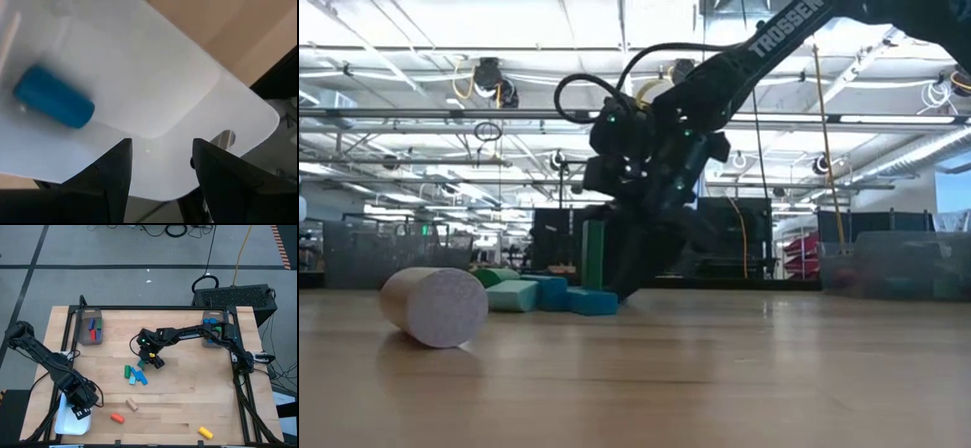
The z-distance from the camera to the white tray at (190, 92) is 225mm.
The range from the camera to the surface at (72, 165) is 170mm.
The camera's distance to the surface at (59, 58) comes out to 169mm.
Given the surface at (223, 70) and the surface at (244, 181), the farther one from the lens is the surface at (223, 70).
